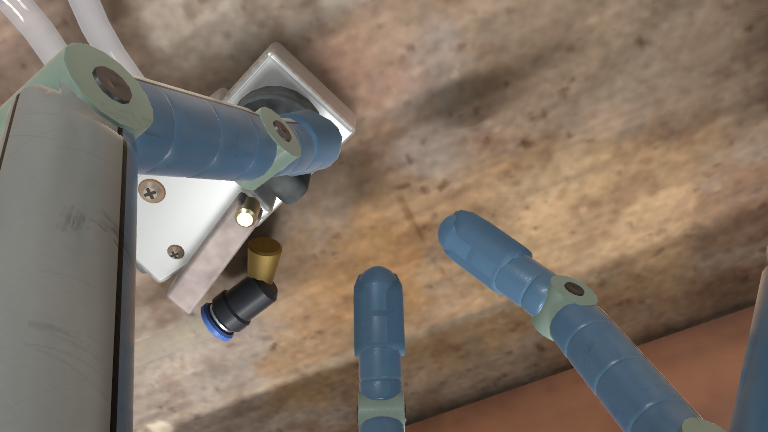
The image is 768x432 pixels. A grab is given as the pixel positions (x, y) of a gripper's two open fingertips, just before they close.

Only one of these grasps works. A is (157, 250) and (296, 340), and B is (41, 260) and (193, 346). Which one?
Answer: A

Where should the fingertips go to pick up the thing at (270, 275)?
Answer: [[209, 241], [303, 296]]

